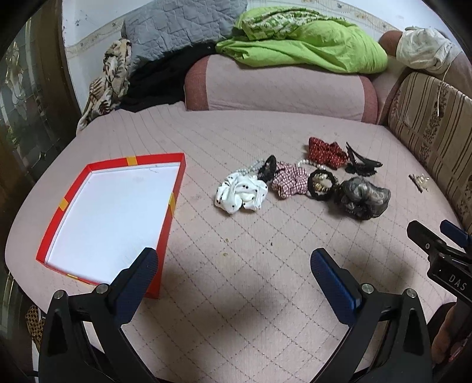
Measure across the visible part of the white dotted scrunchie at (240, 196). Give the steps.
Actual size ≈ 6.7 cm
Opposite edges: (221, 184), (261, 203)
Size in pixels = sqrt((261 - 221)^2 + (203 - 184)^2) = 44 px
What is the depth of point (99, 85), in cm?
54.8
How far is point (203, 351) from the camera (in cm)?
14.1
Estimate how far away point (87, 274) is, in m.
0.18
